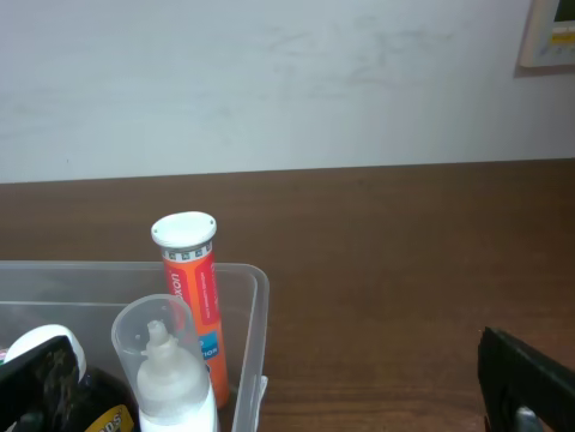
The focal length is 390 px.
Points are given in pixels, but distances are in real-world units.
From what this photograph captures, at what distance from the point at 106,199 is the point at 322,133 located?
1.119 ft

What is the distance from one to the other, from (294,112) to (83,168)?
0.355 m

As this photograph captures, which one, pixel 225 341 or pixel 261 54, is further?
pixel 261 54

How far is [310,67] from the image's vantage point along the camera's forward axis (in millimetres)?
555

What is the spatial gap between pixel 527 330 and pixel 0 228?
1.984 ft

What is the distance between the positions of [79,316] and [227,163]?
393 mm

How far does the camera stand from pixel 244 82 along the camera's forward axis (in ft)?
1.840

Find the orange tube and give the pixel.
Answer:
[189, 301]

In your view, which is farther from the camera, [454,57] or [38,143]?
[38,143]

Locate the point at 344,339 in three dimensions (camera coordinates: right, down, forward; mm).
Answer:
(46, 100, 322)

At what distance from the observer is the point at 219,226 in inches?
18.98

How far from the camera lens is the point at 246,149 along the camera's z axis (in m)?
0.612

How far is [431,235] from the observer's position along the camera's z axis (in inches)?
17.79

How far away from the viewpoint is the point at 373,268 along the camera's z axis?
0.403 metres

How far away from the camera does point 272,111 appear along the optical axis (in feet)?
1.914

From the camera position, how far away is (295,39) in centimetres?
53.5

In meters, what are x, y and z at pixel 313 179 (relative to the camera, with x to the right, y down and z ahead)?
(0.038, -0.056, 0.596)

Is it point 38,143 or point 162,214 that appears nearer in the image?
point 162,214
